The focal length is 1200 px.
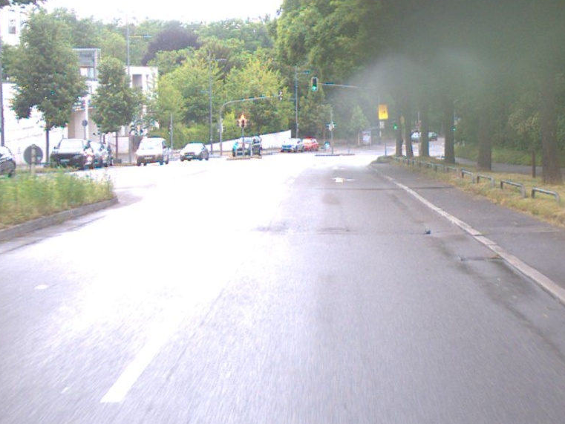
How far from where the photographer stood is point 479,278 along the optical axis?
12378 mm

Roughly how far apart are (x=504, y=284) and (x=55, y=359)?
5.48 m

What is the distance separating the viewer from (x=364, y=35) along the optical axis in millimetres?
36820

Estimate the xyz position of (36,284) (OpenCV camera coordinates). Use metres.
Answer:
(-2.45, 0.68, 12.17)

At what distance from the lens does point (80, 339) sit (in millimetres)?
9036

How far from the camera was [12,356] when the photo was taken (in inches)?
329

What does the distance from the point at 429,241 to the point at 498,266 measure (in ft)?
11.1

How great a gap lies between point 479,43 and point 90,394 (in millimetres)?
32207

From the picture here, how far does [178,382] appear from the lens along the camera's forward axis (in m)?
7.46

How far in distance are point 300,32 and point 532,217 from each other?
83.6 ft

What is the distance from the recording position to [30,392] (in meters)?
7.14

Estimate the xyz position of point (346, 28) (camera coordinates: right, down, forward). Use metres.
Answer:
(2.34, -6.39, 43.43)

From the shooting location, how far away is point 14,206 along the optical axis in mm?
18813

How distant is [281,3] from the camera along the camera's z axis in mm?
48714

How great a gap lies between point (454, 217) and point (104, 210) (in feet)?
23.1

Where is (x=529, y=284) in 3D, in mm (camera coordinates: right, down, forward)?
(2489, 696, 12027)

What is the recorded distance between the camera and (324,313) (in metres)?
10.1

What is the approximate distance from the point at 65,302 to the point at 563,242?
735 centimetres
